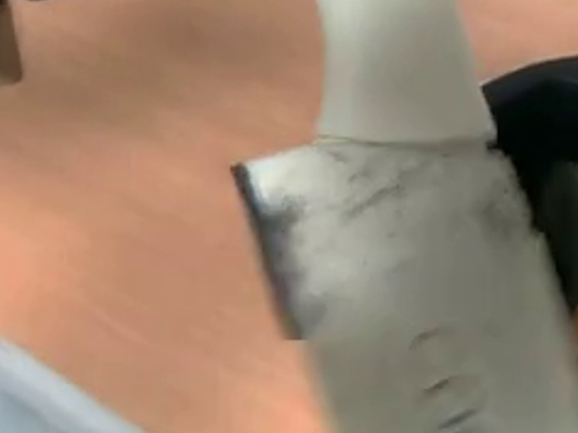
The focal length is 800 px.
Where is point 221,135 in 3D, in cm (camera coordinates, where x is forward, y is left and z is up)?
(58.2, 5.1, 5.9)

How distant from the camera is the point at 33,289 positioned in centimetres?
52.3

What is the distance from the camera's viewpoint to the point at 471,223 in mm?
135

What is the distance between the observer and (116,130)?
59.7 centimetres

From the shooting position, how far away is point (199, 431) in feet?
1.50

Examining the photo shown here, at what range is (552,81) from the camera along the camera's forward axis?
307 millimetres

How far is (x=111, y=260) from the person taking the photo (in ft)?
1.74

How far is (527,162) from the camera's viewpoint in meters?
0.31

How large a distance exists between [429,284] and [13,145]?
20.77 inches

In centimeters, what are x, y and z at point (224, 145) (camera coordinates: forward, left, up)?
(57.4, 4.8, 5.1)

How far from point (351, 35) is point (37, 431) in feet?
4.40

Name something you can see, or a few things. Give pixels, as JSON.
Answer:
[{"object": "knife blade", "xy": [424, 326]}]

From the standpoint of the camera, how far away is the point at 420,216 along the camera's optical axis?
0.14m

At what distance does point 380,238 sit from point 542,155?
19.3cm

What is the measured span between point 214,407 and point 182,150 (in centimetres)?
20.0
